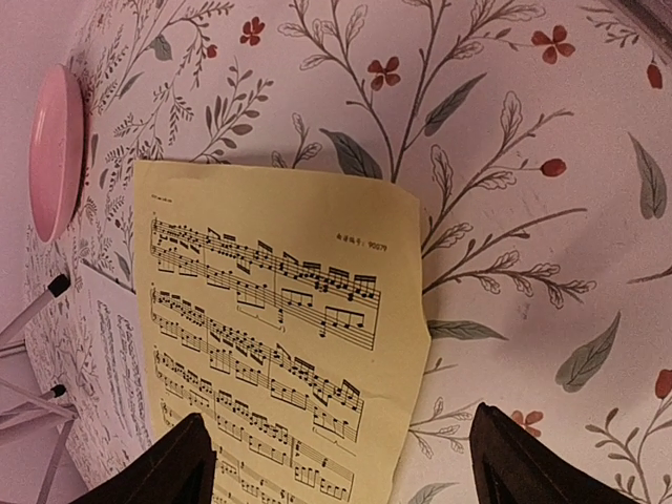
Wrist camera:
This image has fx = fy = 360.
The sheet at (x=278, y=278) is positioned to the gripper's left.
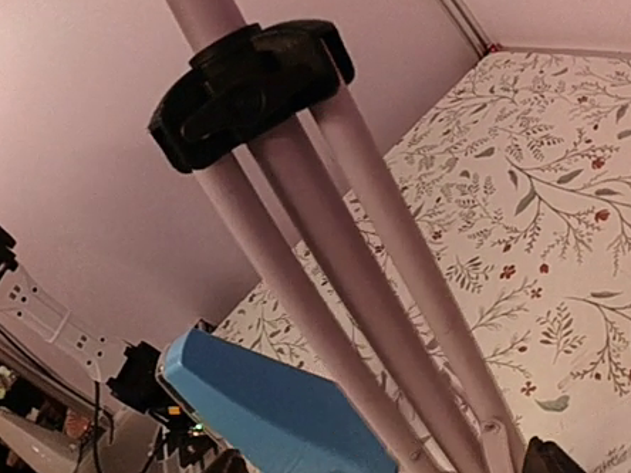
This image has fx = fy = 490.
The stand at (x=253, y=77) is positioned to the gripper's left.
